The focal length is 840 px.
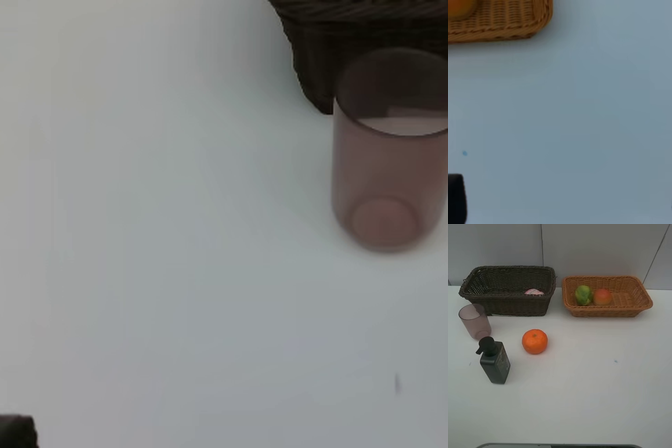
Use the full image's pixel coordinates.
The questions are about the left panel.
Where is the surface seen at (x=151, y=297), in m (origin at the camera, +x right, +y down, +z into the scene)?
(-0.039, 0.040, 0.453)

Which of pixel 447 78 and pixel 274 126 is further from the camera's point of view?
pixel 274 126

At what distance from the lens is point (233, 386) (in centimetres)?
41.6

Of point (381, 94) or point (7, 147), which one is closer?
point (381, 94)

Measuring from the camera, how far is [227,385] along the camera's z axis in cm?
41.7

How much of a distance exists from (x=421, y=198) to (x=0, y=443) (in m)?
0.344

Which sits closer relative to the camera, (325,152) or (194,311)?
(194,311)

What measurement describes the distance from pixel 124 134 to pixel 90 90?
0.049 metres

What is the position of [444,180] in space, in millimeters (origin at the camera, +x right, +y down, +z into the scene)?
(113, -23, 425)

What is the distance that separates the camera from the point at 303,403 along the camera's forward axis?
0.408 metres

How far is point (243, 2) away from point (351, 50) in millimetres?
165

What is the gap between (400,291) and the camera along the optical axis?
449 millimetres

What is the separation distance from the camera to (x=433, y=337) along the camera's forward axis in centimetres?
42.9

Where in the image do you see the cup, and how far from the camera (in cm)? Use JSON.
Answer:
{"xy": [399, 151], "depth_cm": 39.5}

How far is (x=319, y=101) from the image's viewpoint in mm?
533

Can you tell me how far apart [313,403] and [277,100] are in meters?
0.223

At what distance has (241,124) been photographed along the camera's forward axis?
0.540 metres

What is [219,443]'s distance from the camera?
39.7cm
